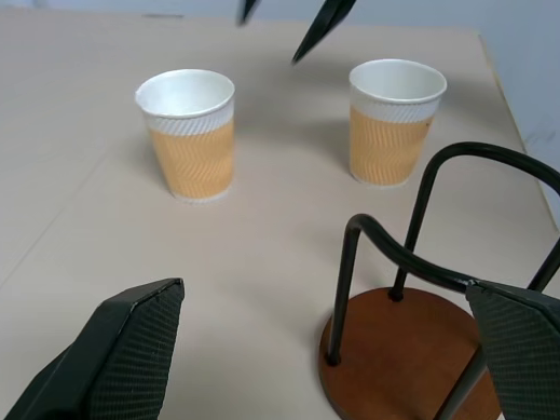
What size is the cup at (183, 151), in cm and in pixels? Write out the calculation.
True size ≈ 9.9 cm
Endpoints: (182, 200), (185, 69)
Apparent size = √((185 - 182)² + (200 - 69)²) = 131 px
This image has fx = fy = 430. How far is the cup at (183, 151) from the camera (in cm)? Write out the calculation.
Depth = focal length × true size / apparent size = 430 × 9.9 / 131 = 32.5 cm
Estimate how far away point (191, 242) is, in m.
0.318
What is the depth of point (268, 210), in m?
0.340
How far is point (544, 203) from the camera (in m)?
0.336
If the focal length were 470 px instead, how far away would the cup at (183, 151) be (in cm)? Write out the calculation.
Depth = focal length × true size / apparent size = 470 × 9.9 / 131 = 35.5 cm
